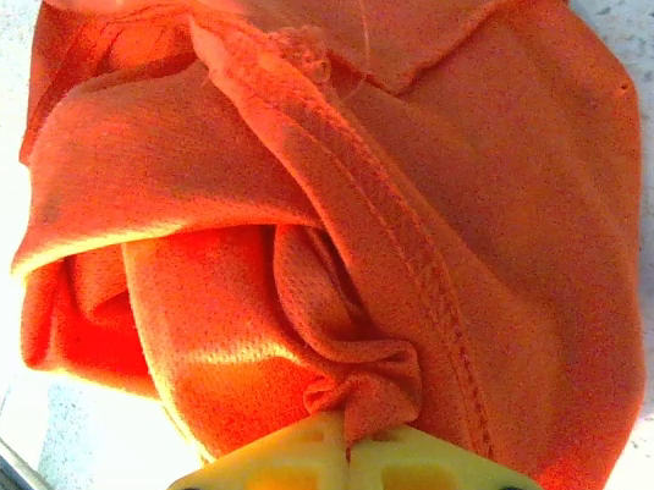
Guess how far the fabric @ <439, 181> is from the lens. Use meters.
0.124
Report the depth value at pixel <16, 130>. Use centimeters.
42.4
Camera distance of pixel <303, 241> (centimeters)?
8.4
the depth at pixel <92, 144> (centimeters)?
10.3
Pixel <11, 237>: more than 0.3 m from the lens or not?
yes
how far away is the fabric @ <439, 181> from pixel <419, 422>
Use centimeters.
6.4
